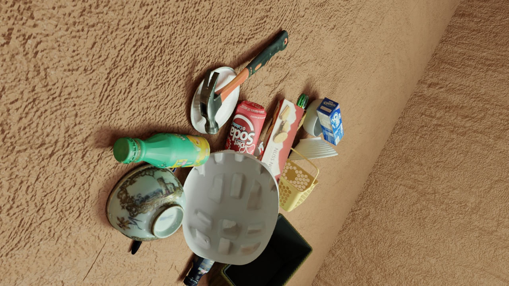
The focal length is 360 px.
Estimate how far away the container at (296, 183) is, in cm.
110.4
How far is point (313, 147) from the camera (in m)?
1.252
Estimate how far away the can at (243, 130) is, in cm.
90.6
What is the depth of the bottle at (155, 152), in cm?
69.8
